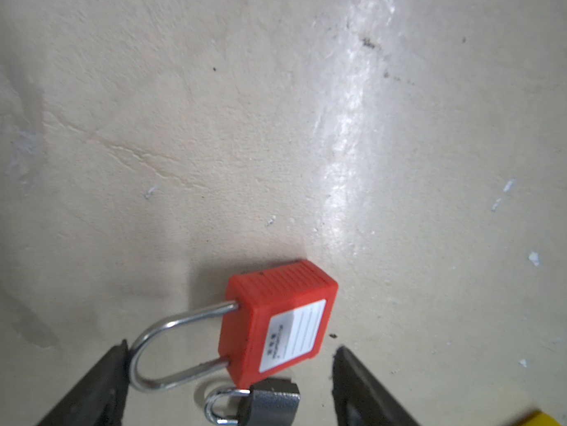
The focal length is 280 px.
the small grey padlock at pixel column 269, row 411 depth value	15.4 cm
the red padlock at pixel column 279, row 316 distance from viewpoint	11.4 cm
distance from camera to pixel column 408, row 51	11.8 cm
